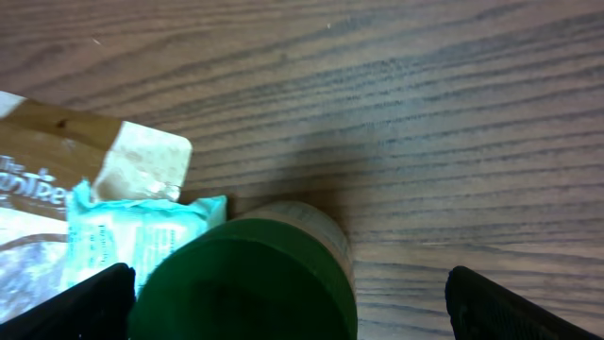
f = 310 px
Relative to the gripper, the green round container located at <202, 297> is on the left.
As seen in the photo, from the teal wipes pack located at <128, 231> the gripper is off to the right.
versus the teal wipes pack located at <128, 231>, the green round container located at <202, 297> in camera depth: closer
